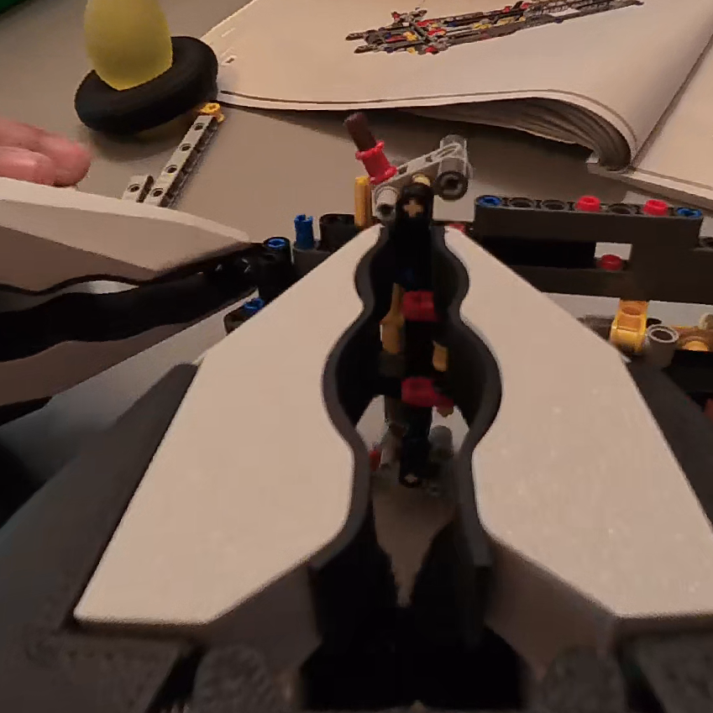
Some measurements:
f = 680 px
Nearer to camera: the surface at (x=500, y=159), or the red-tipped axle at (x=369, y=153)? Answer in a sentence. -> The closer one is the red-tipped axle at (x=369, y=153).
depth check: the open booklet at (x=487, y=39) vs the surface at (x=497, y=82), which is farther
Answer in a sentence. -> The open booklet at (x=487, y=39) sits farther back.
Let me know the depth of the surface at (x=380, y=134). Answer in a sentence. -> It's 321mm away.
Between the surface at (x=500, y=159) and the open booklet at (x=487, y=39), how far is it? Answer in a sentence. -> My estimate is 84mm.
